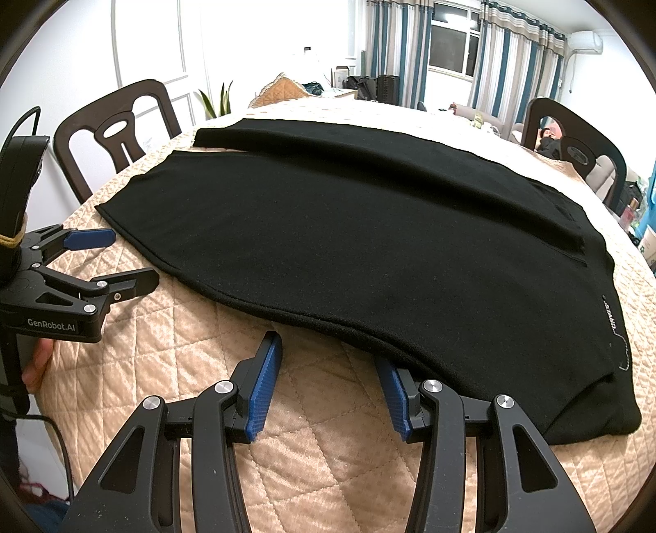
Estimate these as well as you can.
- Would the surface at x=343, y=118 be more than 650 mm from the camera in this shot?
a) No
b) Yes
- a
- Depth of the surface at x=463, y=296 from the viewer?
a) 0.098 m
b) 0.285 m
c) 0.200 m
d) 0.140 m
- d
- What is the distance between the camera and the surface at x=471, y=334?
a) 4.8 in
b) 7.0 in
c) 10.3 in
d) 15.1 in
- a
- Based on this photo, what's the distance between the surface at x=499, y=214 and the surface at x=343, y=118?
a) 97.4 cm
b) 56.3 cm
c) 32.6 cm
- c
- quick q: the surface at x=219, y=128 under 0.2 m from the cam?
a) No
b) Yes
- a
